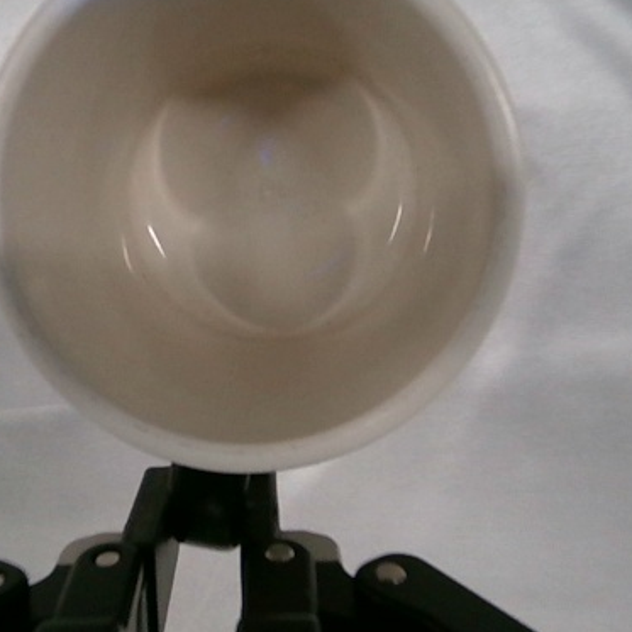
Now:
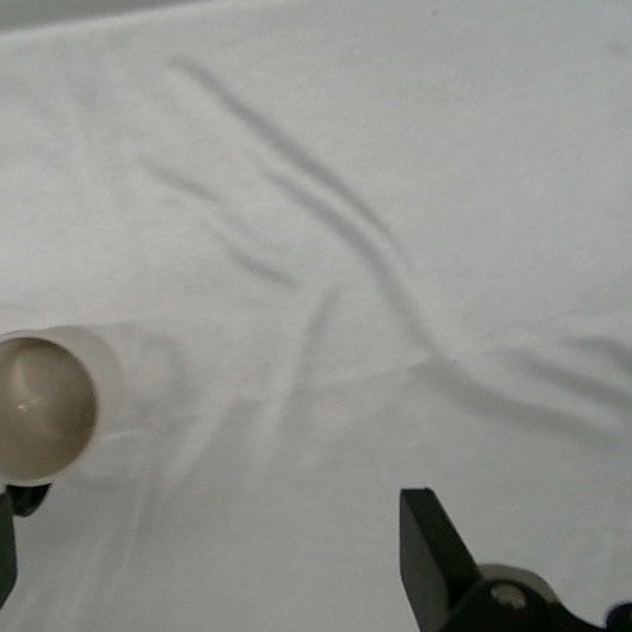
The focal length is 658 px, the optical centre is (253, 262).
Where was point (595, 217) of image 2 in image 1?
out of view
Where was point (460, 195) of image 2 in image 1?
out of view
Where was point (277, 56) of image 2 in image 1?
out of view
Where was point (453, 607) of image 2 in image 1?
on the gripper
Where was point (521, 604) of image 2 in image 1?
on the gripper
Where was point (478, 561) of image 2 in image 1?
on the gripper
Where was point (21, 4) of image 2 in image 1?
out of view
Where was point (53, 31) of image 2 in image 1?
out of view
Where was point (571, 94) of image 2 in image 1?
out of view
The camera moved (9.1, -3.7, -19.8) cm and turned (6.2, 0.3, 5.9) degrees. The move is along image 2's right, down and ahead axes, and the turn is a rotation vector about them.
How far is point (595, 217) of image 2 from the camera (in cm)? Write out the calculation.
Match in image 1: out of view, so can't triangulate
Depth by eye ≈ 47.7 cm
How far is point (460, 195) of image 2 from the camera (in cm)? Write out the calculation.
Match in image 1: out of view, so can't triangulate
Depth by eye ≈ 48.0 cm
